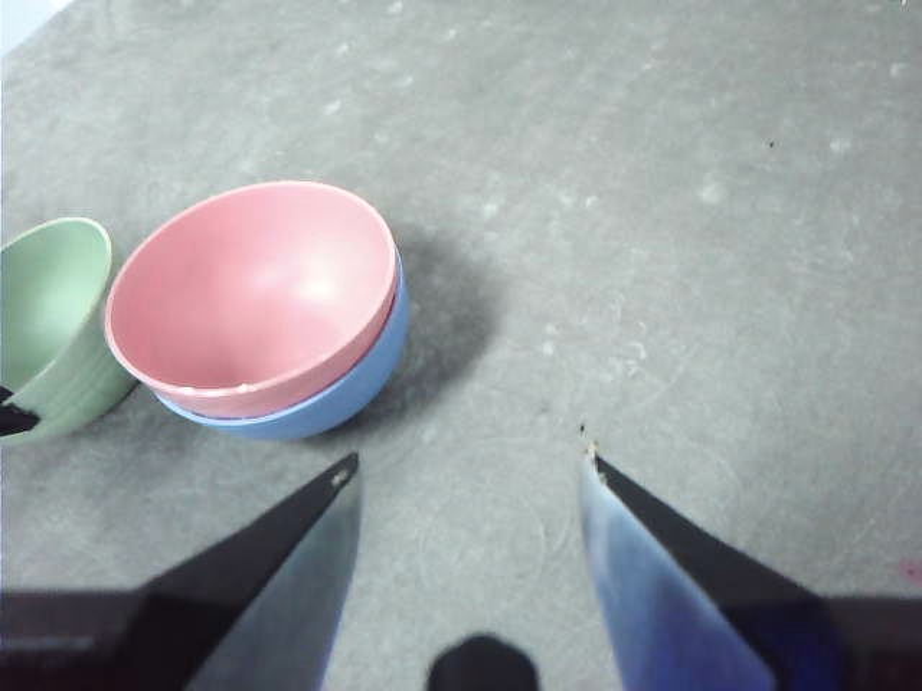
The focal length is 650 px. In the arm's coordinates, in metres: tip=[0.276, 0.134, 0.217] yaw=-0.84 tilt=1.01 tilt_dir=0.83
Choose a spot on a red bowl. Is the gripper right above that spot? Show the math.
Red bowl: at (252, 294)
Spot straight below the gripper: (538, 665)
Error right in the image ~ -0.164 m
Error up in the image ~ 0.206 m
Image right, in the arm's axes = (cos(yaw), sin(yaw)) = (cos(-0.84), sin(-0.84)) = (0.667, -0.745)
Image up, in the arm's axes = (-sin(yaw), cos(yaw)) = (0.745, 0.667)
Move = error right * image right + error up * image up = -0.164 * (0.667, -0.745) + 0.206 * (0.745, 0.667) = (0.044, 0.260) m
New position = tip + move = (0.276, 0.134) + (0.044, 0.260) = (0.320, 0.394) m
Length of the move = sqrt(0.044**2 + 0.260**2) = 0.264 m
Lined up (within 0.02 m)? 0.264 >= 0.02, so no
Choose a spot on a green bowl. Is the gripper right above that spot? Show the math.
Green bowl: at (51, 317)
Spot straight below the gripper: (538, 665)
Error right in the image ~ -0.332 m
Error up in the image ~ 0.229 m
Image right, in the arm's axes = (cos(yaw), sin(yaw)) = (cos(-0.84), sin(-0.84)) = (0.667, -0.745)
Image up, in the arm's axes = (-sin(yaw), cos(yaw)) = (0.745, 0.667)
Move = error right * image right + error up * image up = -0.332 * (0.667, -0.745) + 0.229 * (0.745, 0.667) = (-0.051, 0.400) m
New position = tip + move = (0.276, 0.134) + (-0.051, 0.400) = (0.225, 0.534) m
Length of the move = sqrt((-0.051)**2 + 0.400**2) = 0.403 m
Lined up (within 0.02 m)? 0.403 >= 0.02, so no
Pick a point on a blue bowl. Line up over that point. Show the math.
Blue bowl: at (362, 382)
Spot straight below the gripper: (538, 665)
Error right in the image ~ -0.076 m
Error up in the image ~ 0.116 m
Image right, in the arm's axes = (cos(yaw), sin(yaw)) = (cos(-0.84), sin(-0.84)) = (0.667, -0.745)
Image up, in the arm's axes = (-sin(yaw), cos(yaw)) = (0.745, 0.667)
Move = error right * image right + error up * image up = -0.076 * (0.667, -0.745) + 0.116 * (0.745, 0.667) = (0.036, 0.134) m
New position = tip + move = (0.276, 0.134) + (0.036, 0.134) = (0.312, 0.268) m
Length of the move = sqrt(0.036**2 + 0.134**2) = 0.139 m
Lined up to begin with (within 0.02 m)? 0.139 >= 0.02, so no
